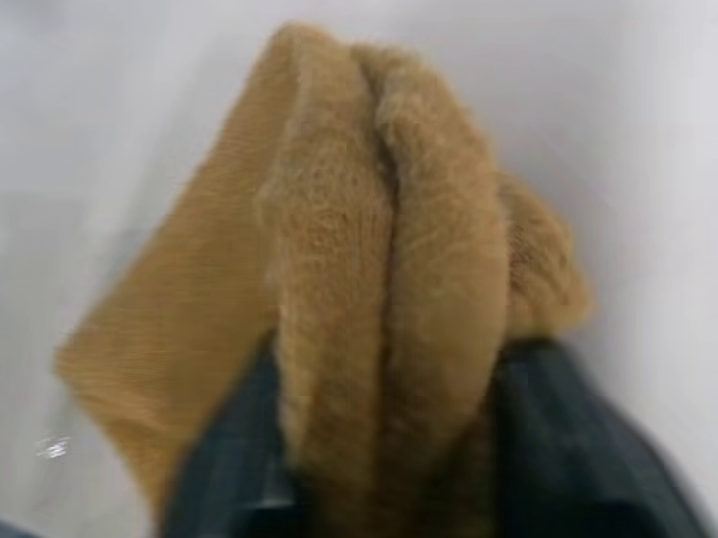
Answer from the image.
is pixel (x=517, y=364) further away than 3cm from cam Yes
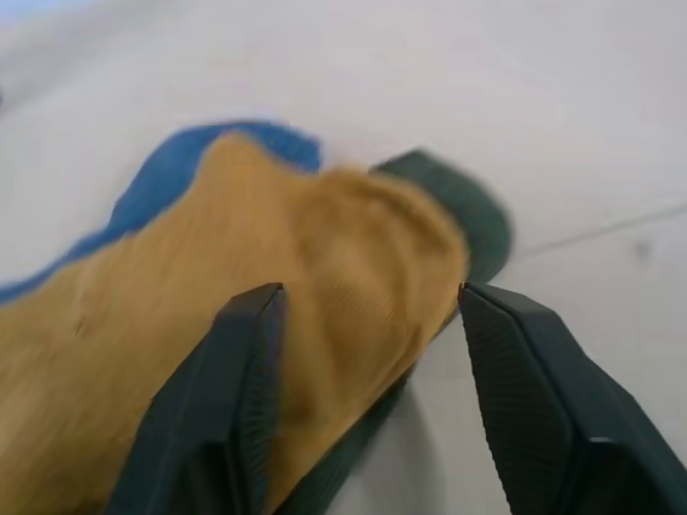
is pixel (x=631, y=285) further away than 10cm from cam Yes
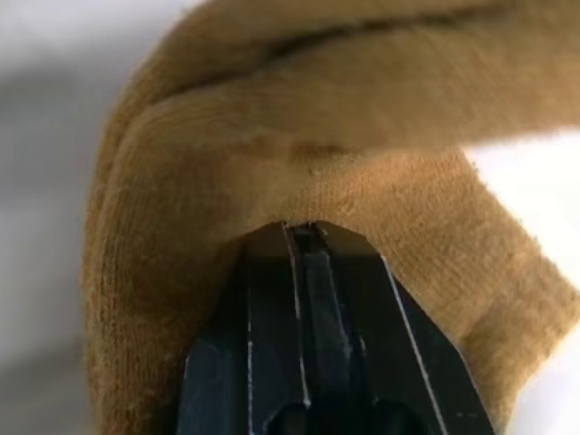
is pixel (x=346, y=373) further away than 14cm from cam No
